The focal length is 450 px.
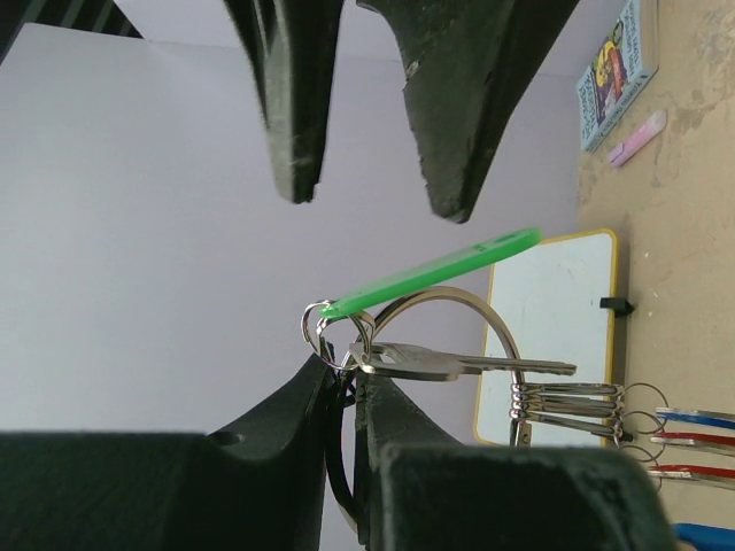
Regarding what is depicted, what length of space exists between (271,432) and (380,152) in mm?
790

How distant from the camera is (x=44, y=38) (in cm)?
91.4

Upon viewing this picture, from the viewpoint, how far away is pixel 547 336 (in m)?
0.60

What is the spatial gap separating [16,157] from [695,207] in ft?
3.57

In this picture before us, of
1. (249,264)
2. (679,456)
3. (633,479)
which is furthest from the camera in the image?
(249,264)

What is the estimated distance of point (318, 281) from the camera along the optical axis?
75.3 centimetres

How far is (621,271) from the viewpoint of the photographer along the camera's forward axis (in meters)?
0.55

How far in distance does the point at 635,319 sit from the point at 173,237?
2.369 ft

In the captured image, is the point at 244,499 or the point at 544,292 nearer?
the point at 244,499

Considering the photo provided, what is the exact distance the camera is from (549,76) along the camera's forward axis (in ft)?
2.83

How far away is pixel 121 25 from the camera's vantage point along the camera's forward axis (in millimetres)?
1778

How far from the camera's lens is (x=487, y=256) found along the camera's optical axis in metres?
0.09

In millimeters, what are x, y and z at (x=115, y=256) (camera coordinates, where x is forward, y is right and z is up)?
(782, -455, 40)

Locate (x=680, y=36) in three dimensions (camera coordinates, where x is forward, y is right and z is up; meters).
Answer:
(0.500, 0.348, 0.276)

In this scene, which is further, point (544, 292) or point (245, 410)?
point (245, 410)

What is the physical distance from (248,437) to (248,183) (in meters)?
0.79

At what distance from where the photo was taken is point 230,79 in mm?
883

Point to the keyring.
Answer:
(449,292)
